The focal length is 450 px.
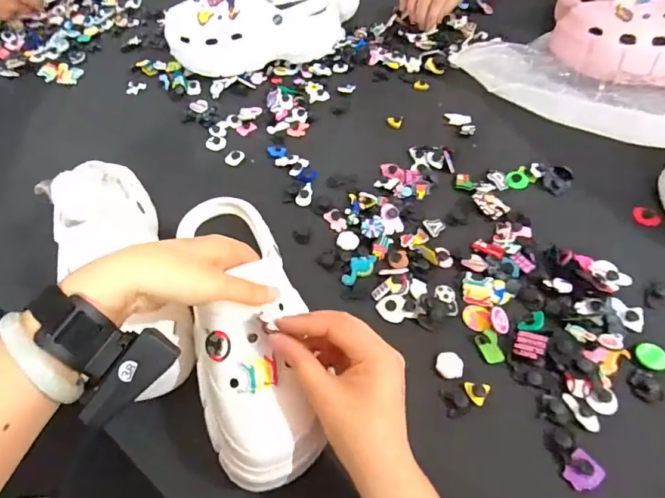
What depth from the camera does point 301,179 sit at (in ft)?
1.851

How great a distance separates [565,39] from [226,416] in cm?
69.1

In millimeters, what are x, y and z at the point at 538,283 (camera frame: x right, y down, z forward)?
(205, 33, 491)

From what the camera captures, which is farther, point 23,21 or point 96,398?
point 23,21

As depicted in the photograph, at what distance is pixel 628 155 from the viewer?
1.836 ft

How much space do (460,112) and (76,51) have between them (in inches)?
25.25

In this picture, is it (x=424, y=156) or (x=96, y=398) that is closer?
(x=96, y=398)

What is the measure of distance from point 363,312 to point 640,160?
371mm

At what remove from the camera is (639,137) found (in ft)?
1.787

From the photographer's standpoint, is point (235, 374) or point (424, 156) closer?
point (235, 374)

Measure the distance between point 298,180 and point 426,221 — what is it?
164 millimetres

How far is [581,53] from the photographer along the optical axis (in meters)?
0.662

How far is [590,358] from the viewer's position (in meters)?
0.453

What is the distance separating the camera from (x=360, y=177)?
572 millimetres

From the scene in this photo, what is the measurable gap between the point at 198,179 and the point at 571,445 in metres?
0.470

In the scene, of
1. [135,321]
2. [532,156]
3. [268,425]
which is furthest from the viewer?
[532,156]

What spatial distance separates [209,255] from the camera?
0.320 metres

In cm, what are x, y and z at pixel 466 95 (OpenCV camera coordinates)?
(19.0, -22.5, 65.9)

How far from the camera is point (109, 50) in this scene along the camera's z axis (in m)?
0.708

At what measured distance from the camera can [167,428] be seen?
39.8cm

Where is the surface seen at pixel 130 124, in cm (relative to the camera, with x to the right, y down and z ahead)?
(-29.2, -18.0, 60.1)

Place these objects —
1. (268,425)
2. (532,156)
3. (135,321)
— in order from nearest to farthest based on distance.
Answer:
(268,425), (135,321), (532,156)

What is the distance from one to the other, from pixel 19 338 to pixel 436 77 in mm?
635
